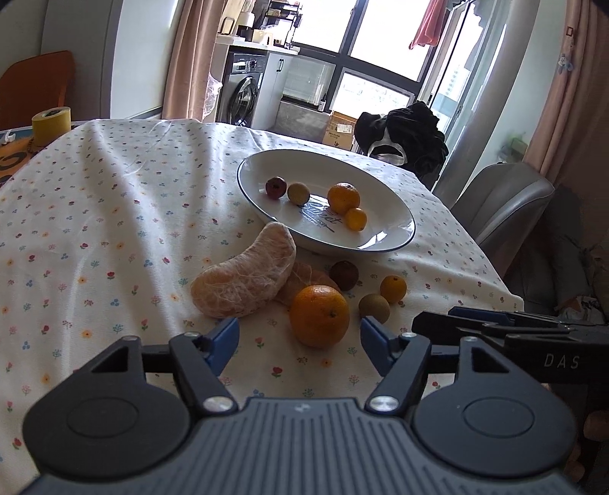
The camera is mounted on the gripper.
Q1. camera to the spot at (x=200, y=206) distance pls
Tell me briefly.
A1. Roughly 10.9 inches from the viewpoint.

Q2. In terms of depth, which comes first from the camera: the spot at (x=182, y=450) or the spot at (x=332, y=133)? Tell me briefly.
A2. Pretty sure it's the spot at (x=182, y=450).

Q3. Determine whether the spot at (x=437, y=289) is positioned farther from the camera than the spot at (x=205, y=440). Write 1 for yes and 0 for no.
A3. 1

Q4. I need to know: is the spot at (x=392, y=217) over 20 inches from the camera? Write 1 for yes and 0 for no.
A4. 0

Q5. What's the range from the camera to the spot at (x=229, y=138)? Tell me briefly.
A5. 18.2 inches.

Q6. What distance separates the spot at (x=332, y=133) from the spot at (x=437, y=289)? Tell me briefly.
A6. Looks like 93.6 inches.

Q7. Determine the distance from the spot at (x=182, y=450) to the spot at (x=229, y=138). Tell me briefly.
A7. Straight line: 19.5 inches.

